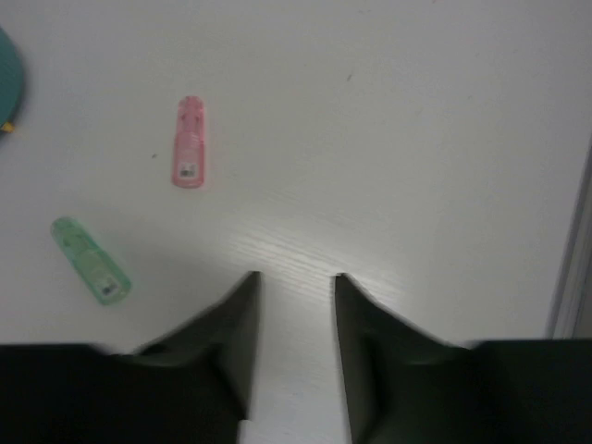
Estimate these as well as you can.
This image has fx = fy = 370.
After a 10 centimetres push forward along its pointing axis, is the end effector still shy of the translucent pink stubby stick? Yes.
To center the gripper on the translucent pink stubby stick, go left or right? Left.
